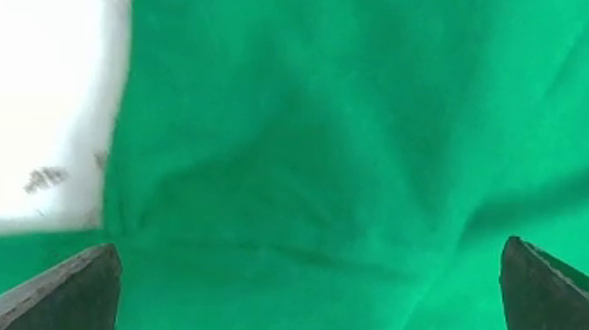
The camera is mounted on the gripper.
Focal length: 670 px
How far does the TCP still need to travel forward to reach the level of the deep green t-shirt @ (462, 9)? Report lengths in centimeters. around 8.3 cm
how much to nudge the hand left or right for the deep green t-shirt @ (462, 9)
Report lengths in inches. right 1.8 in
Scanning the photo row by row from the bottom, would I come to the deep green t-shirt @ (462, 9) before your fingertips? no
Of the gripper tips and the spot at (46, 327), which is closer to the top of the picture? the gripper tips
